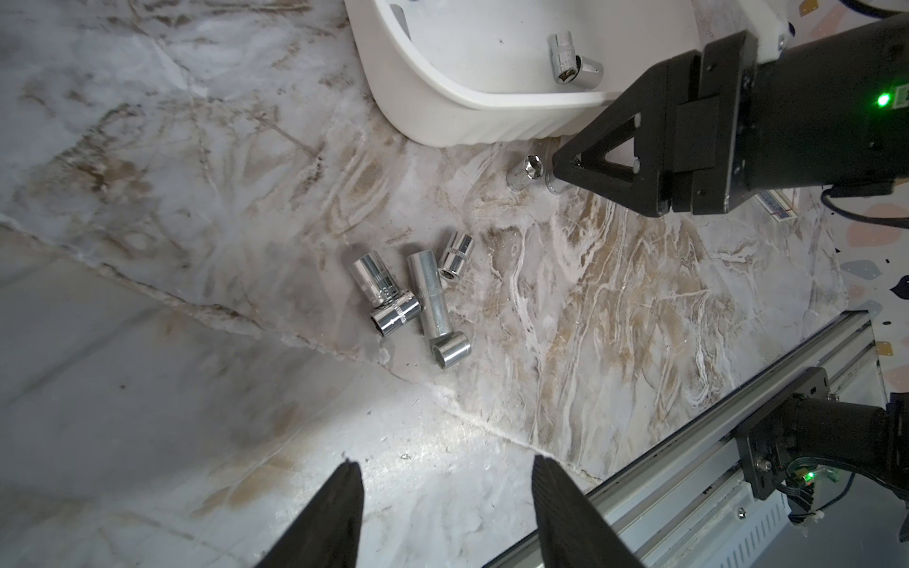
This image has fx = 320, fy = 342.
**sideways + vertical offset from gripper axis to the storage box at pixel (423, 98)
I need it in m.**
0.012 m to the left / 0.098 m up

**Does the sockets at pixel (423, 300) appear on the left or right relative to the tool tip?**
left

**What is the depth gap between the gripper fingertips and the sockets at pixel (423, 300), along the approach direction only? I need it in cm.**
about 9.8 cm

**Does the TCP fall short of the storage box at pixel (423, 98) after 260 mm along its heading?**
no

